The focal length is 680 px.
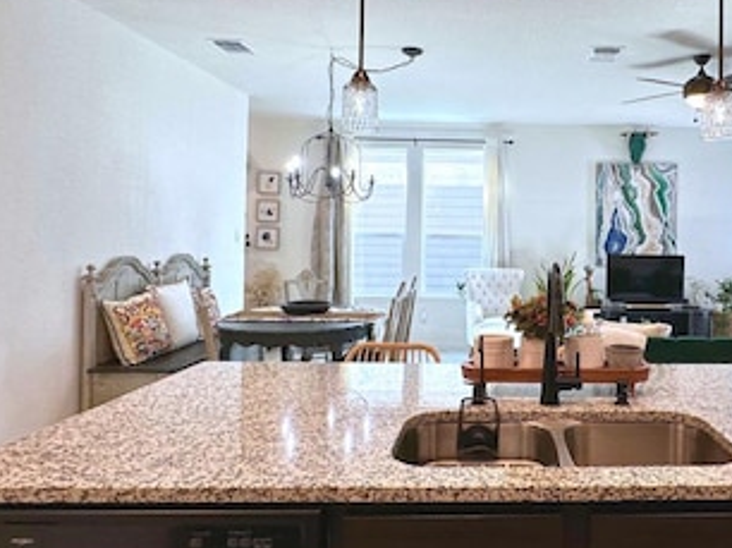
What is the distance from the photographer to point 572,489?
1.28 metres

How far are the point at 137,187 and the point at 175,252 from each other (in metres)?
0.69

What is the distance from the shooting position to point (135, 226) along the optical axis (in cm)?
503

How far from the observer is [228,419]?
1884 mm

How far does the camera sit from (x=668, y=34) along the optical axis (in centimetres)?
395

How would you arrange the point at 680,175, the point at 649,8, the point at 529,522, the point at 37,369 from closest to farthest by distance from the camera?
the point at 529,522 < the point at 649,8 < the point at 37,369 < the point at 680,175

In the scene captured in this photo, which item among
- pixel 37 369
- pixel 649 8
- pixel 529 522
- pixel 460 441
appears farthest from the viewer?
pixel 37 369

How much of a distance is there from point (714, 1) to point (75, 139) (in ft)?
12.2

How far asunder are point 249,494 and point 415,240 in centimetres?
656

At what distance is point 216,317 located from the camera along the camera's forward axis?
5.05 meters

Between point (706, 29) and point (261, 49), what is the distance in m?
3.08

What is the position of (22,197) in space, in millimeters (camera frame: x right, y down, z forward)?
(-1686, -410, 3976)

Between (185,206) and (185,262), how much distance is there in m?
0.45

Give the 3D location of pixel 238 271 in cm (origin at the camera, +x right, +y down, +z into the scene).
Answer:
(-112, -4, 691)

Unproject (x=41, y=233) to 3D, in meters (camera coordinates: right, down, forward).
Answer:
(-1.66, -0.24, 4.13)

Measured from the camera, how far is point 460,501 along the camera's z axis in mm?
1344

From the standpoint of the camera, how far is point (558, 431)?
183 cm

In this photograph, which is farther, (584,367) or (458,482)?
(584,367)

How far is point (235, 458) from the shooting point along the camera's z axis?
1.56 m

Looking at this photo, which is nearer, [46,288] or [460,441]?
[460,441]

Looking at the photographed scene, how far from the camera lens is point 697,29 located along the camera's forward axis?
3828mm

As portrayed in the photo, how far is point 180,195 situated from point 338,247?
7.95ft

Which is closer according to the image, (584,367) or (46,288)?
(584,367)
